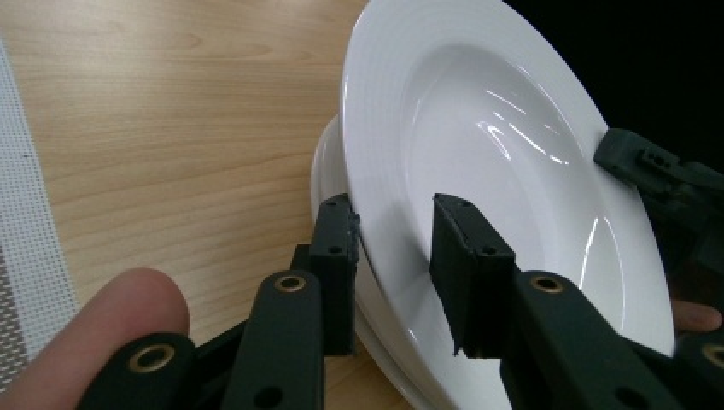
closest to cam between the spot at pixel column 280, row 192 and the spot at pixel column 81, row 163?
the spot at pixel column 81, row 163
Locate the top plate with one point. It may not be in the frame, in which case answer "unknown".
column 504, row 146
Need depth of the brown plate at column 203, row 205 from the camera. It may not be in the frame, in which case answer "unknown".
unknown
